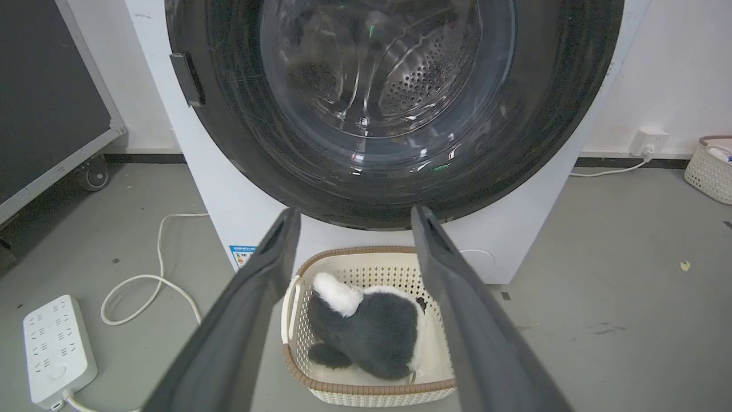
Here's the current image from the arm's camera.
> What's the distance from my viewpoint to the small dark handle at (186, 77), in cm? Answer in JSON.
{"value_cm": 31.4}
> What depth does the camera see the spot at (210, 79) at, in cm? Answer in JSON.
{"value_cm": 33.4}
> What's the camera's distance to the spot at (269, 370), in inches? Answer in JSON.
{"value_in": 19.8}
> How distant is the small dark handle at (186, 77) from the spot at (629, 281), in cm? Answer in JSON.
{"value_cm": 96.4}
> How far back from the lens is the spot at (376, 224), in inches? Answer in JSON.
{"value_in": 17.2}
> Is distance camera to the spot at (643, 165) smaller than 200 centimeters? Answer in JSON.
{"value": true}
